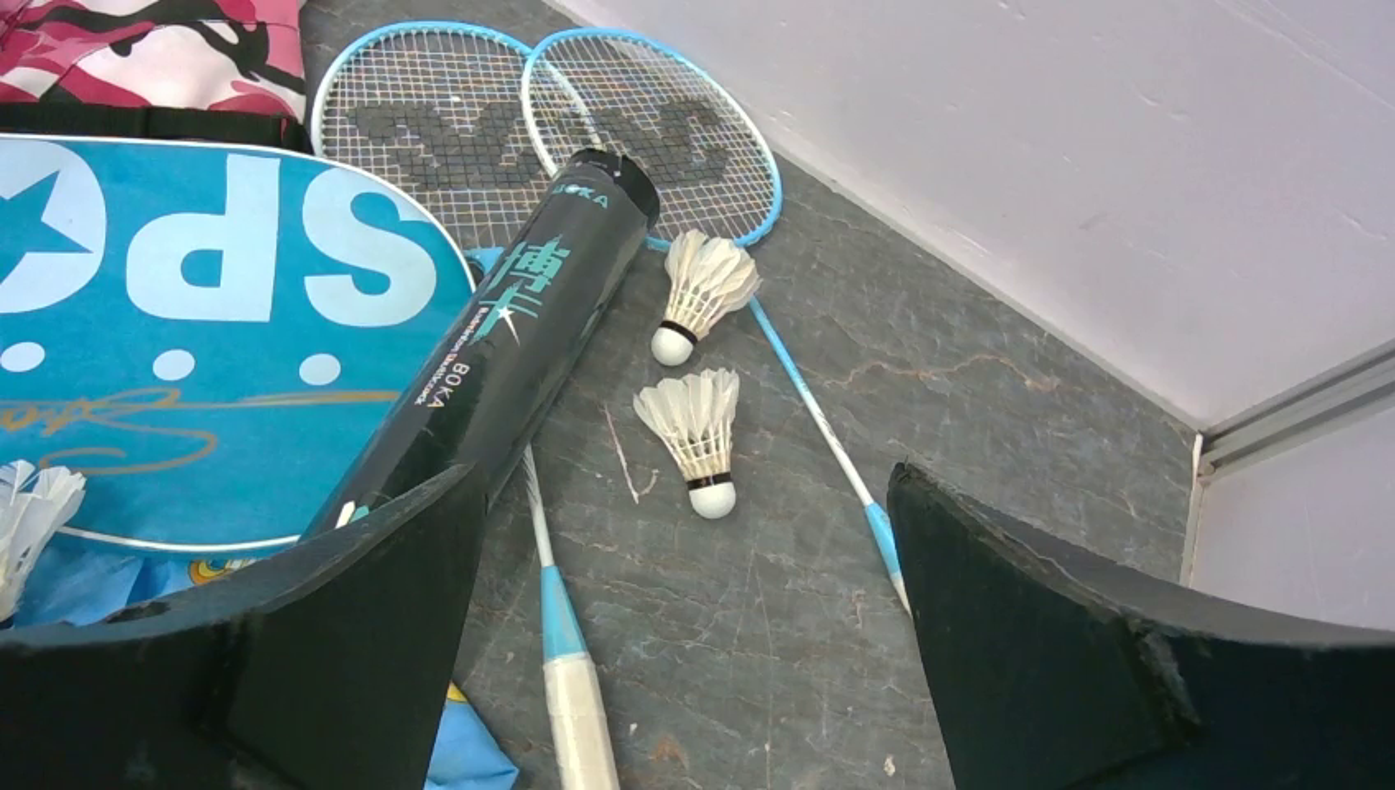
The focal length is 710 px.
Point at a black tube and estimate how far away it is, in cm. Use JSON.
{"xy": [472, 407], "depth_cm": 33.6}
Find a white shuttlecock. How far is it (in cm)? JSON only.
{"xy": [685, 407], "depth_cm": 40.3}
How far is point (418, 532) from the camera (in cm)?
11.2
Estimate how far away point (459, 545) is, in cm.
13.2
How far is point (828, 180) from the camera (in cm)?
60.3
